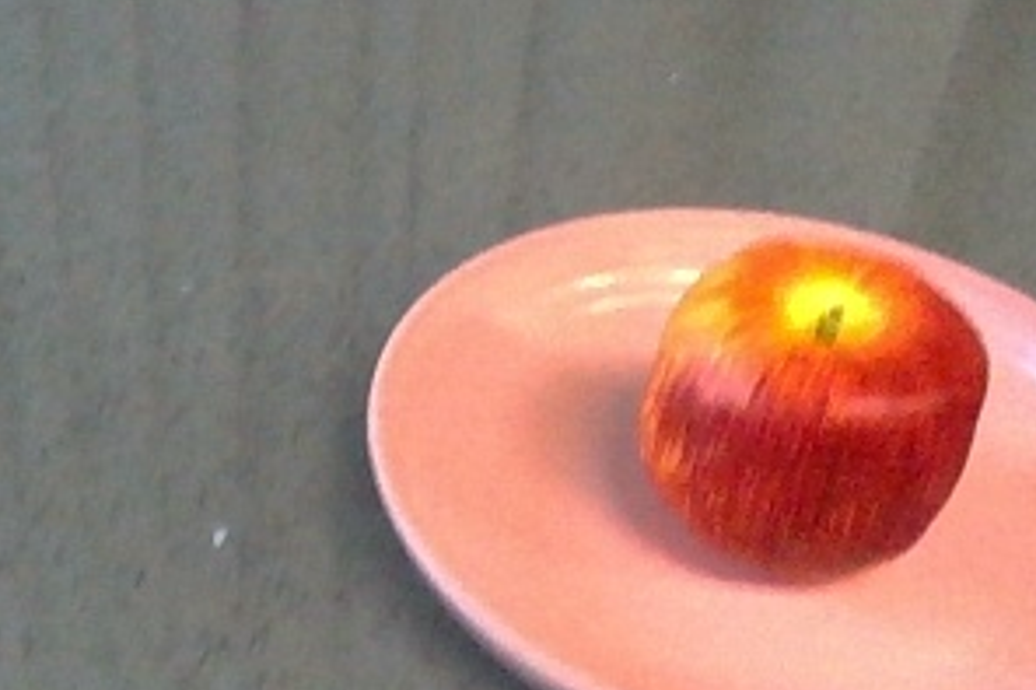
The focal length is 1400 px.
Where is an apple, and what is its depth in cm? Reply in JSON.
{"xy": [820, 380], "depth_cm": 27.2}
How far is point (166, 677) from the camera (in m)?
0.285
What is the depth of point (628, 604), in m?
0.306
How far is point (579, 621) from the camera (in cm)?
30.0
